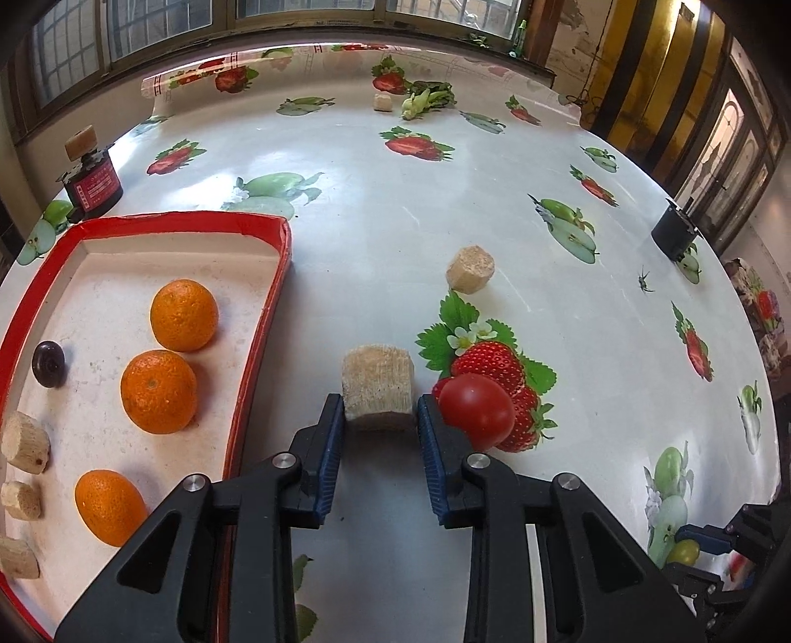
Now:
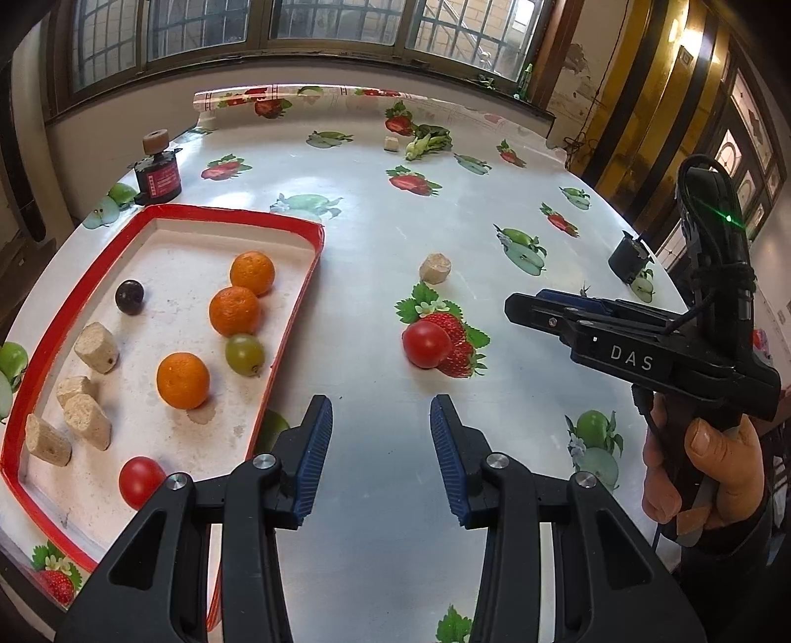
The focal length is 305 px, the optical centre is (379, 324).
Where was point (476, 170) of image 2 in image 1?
[489, 129]
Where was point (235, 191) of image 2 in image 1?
[184, 184]
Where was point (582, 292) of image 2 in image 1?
[641, 281]
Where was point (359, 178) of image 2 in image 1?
[344, 146]
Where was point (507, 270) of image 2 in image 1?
[560, 260]
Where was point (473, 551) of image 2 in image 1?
out of view
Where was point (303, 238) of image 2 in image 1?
[261, 241]
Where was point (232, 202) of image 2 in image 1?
[176, 200]
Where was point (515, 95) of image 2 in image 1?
[511, 53]
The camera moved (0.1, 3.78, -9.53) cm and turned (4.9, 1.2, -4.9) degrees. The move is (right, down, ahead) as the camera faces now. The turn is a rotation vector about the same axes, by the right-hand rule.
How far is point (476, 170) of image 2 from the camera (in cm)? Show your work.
Match in image 1: (489, 129)
Lens distortion: too large to triangulate
Depth by eye: about 47.7 cm
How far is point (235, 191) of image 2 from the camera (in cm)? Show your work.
Match in image 1: (184, 184)
Lens distortion: too large to triangulate
Depth by eye: about 31.6 cm
